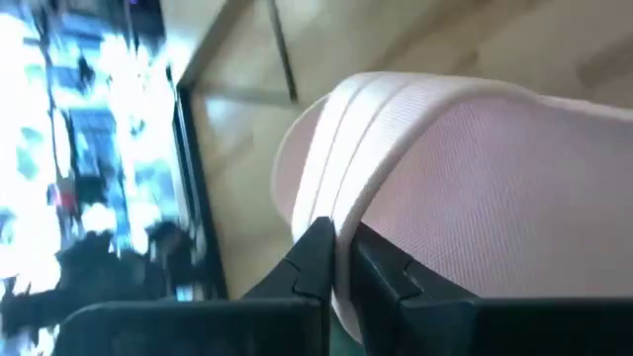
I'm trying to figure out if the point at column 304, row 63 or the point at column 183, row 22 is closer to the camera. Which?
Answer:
The nearer one is the point at column 304, row 63.
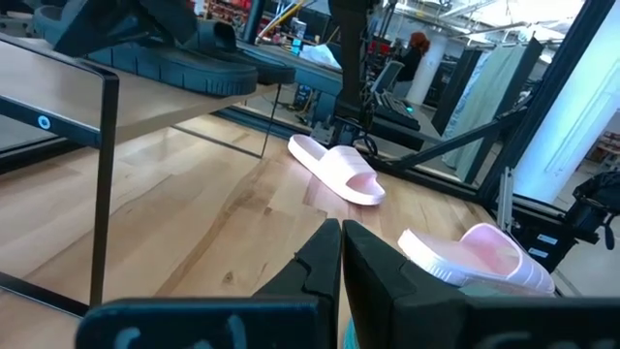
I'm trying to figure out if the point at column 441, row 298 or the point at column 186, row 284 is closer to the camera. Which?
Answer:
The nearer one is the point at column 441, row 298.
